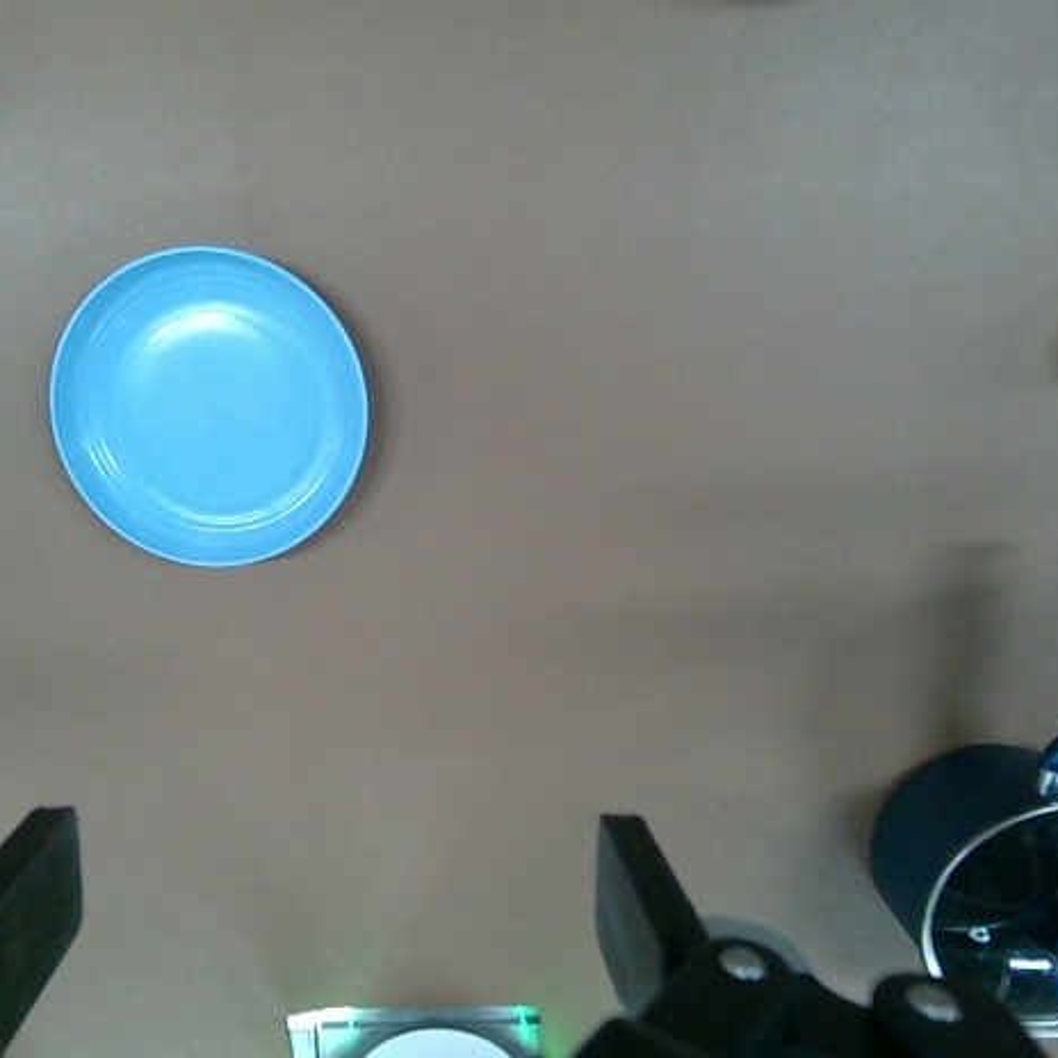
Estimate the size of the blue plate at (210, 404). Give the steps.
Physical size ≈ 20.2 cm
Edges: (209, 247), (209, 566)
Size in the image = 566 − 247 = 319 px
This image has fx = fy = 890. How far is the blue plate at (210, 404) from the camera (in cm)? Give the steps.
Distance = focal length × physical size / size in the image = 890 × 20.2 / 319 = 56.4 cm
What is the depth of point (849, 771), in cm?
62.2
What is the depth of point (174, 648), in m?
0.614
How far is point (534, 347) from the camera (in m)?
0.559
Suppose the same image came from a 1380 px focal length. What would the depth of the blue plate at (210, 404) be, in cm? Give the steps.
Distance = focal length × physical size / size in the image = 1380 × 20.2 / 319 = 87.4 cm
